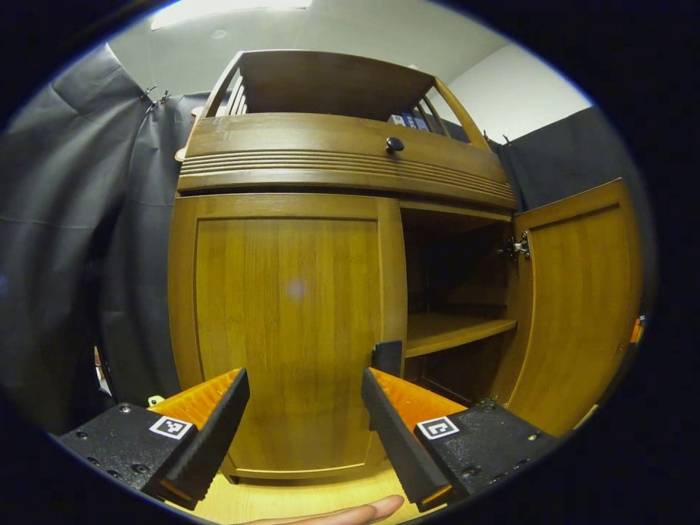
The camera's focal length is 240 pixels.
Which is the far one, the spot at pixel (243,400) or the spot at pixel (363,102)?

spot at pixel (363,102)

What distance is the spot at pixel (134,317) from the camera at (metres)?

0.411

Is the spot at pixel (496,195) or is the spot at pixel (495,246) the farther one from the camera?

spot at pixel (495,246)

